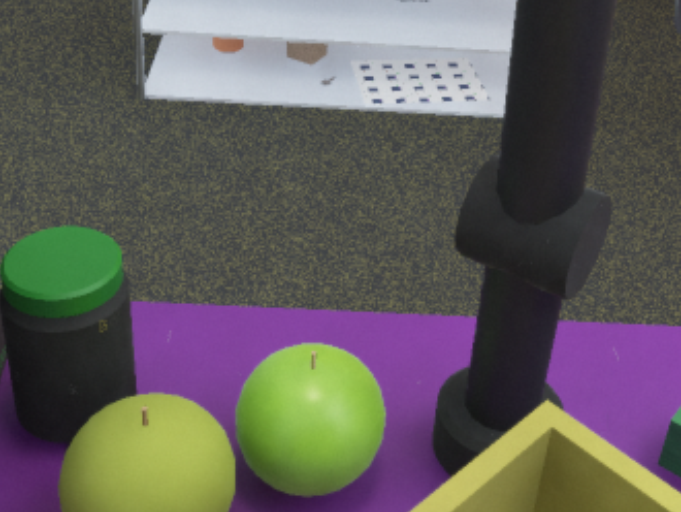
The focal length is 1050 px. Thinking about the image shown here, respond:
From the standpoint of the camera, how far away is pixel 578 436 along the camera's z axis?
0.366 metres

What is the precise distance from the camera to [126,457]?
481 millimetres

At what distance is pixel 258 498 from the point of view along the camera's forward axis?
556mm

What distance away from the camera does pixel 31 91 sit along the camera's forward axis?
7.701 ft

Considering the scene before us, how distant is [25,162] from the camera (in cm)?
213.2

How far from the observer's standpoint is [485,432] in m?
0.548

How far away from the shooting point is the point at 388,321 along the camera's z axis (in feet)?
2.178

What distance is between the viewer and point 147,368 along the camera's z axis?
0.624 m
